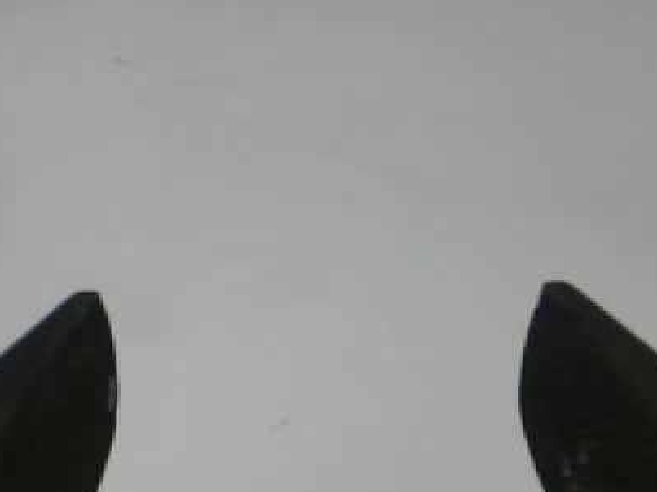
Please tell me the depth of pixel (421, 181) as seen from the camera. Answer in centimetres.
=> Roughly 39.9 centimetres from the viewpoint.
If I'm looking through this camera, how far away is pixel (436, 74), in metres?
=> Roughly 0.441 metres from the viewpoint.
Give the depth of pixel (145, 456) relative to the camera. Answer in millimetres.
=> That's 323 millimetres.
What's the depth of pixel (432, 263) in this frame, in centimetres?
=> It's 37.3 centimetres away.
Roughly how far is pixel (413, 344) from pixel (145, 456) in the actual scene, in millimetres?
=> I get 119 millimetres.
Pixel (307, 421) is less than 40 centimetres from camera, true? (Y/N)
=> Y.
